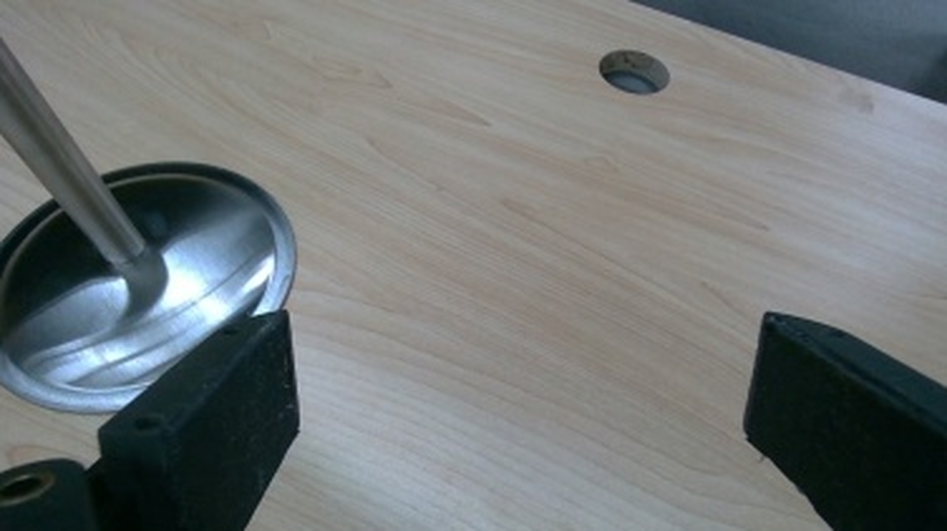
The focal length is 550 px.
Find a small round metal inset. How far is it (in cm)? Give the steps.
Position in the image: (635, 71)
Endpoints: (600, 72), (668, 72)
Apparent size = 668 - 600 = 68 px
True size ≈ 4.9 cm
Distance from the camera = focal length × true size / apparent size = 550 × 4.9 / 68 = 39.6 cm
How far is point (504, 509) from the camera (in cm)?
21.9
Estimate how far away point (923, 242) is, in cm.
31.1
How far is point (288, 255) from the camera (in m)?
0.28
